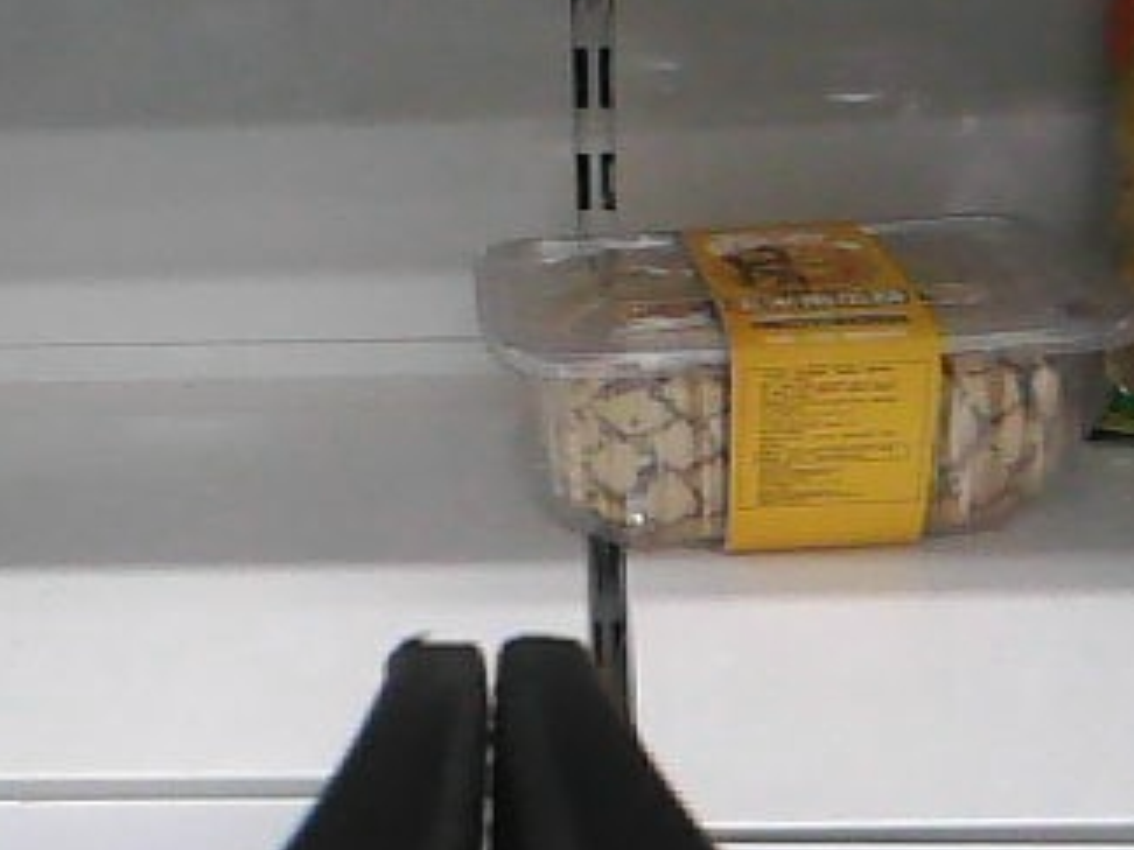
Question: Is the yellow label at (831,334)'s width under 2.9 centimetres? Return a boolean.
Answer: false

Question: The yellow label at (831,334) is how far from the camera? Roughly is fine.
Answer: The estimated depth of the yellow label at (831,334) from the camera is 60 centimetres.

